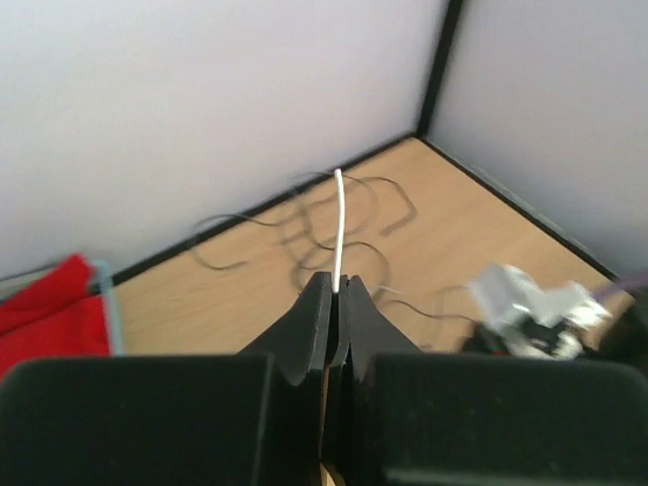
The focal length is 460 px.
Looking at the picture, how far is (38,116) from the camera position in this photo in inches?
19.36

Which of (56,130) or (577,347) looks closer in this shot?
(577,347)

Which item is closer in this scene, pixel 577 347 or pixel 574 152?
pixel 577 347

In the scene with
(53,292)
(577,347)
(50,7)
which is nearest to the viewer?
(577,347)

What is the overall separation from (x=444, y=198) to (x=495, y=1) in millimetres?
339

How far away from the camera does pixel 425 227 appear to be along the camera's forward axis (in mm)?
784

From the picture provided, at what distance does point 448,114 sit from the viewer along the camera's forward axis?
36.90 inches

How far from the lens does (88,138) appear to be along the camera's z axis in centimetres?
54.5

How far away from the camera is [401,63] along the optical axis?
0.835m

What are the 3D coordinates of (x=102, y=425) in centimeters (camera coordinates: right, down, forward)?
(-1.5, 1.2, 3.1)

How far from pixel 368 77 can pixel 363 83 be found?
0.042ft

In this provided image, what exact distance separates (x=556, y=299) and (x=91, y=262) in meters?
0.554

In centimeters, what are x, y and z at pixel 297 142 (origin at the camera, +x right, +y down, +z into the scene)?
(-4.7, -17.5, 78.8)

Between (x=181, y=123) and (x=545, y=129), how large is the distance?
0.602 metres

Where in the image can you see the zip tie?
(340,227)

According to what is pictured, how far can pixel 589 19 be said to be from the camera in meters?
0.639

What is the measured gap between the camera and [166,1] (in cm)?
49.9

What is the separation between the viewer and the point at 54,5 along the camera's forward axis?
17.15 inches
